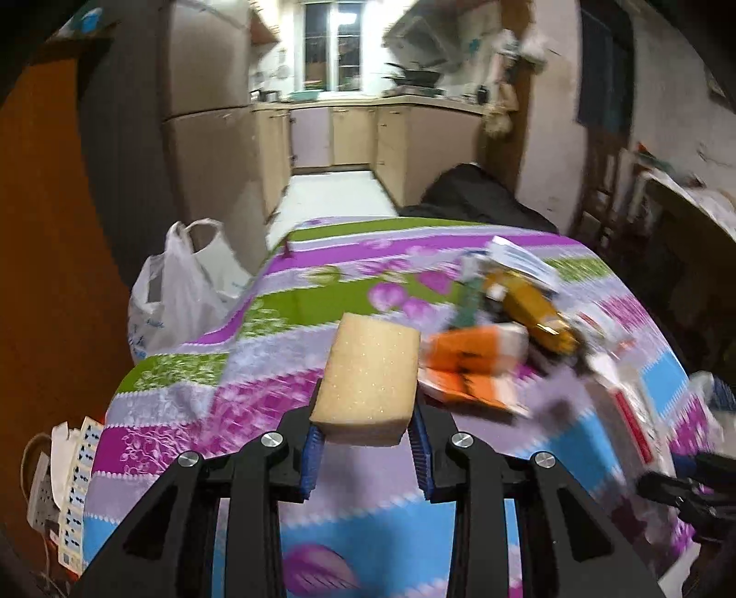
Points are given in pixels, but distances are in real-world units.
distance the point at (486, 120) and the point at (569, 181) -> Straight line: 634 mm.
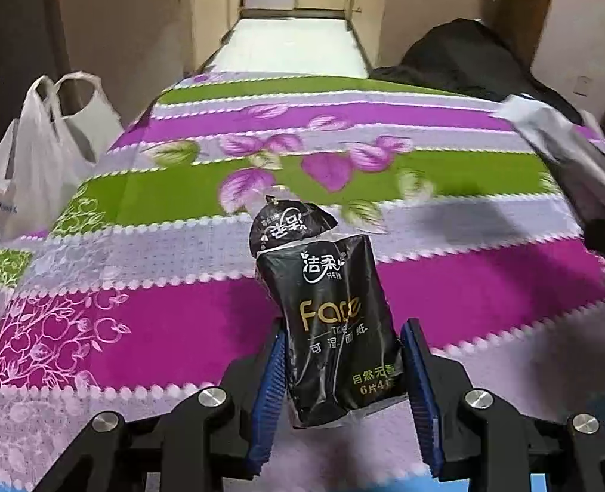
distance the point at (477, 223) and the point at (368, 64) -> Straight line: 1730 mm.
